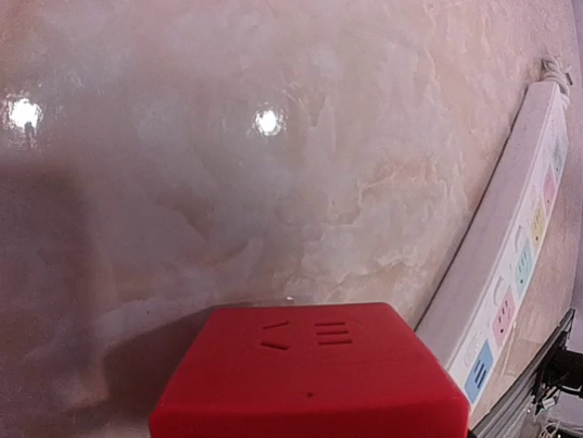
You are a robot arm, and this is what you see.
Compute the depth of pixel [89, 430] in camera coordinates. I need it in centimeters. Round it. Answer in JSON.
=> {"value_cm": 9}
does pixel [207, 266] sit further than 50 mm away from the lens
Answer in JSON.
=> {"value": true}
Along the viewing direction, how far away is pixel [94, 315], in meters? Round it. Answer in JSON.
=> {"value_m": 0.10}
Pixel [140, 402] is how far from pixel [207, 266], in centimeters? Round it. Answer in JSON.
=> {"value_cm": 5}
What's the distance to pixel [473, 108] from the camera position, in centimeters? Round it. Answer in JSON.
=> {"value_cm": 23}
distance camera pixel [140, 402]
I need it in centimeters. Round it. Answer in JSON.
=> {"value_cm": 10}
